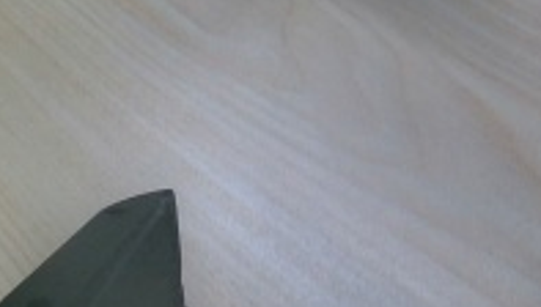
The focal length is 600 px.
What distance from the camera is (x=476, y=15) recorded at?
15.7 centimetres

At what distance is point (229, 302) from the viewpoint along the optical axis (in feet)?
0.412

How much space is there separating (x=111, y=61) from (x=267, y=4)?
0.046 meters

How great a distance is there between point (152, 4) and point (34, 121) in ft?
0.157

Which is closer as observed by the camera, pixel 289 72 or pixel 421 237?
pixel 421 237

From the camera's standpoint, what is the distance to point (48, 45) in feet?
0.588

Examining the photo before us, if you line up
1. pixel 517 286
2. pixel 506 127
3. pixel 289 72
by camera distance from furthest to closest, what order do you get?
pixel 289 72, pixel 506 127, pixel 517 286

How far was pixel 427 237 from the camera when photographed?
0.125 metres

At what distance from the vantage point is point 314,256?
128 mm

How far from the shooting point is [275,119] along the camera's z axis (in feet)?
0.493

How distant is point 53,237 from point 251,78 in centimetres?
6.1

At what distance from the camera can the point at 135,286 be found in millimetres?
82

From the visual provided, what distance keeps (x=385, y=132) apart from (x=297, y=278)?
4.2cm

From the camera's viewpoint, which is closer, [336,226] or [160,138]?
[336,226]

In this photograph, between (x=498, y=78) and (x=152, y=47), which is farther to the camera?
(x=152, y=47)

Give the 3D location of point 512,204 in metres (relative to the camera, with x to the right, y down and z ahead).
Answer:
(0.053, 0.011, 0.125)

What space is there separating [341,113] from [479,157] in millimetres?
35

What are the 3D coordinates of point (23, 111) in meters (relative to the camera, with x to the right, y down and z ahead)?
(-0.064, -0.011, 0.166)

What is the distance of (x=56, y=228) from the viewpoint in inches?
5.64

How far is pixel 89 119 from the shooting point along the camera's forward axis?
16.1cm

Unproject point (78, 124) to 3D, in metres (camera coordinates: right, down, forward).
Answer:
(-0.048, -0.007, 0.160)

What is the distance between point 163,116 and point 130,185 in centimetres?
2.1

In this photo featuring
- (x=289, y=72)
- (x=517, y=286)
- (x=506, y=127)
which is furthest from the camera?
(x=289, y=72)
